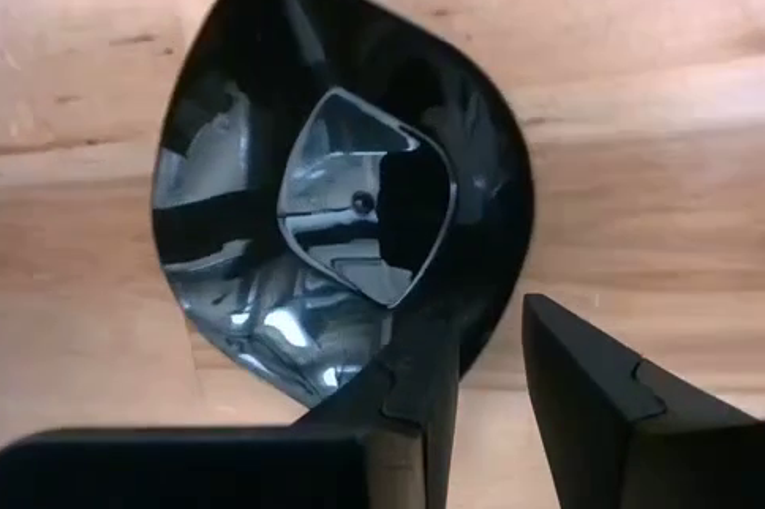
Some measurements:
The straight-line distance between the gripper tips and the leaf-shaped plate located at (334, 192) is 48mm.
